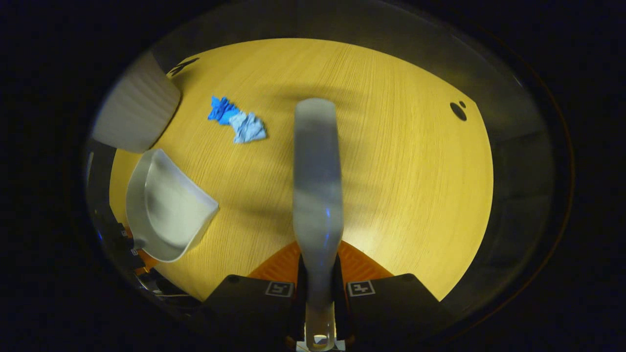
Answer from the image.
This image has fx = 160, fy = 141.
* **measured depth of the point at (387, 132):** 18.3 centimetres
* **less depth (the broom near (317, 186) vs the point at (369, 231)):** The broom near (317, 186)
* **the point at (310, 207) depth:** 9.9 centimetres
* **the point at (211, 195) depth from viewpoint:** 17.5 centimetres
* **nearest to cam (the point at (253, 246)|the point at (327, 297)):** The point at (327, 297)
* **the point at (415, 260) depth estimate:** 16.2 centimetres
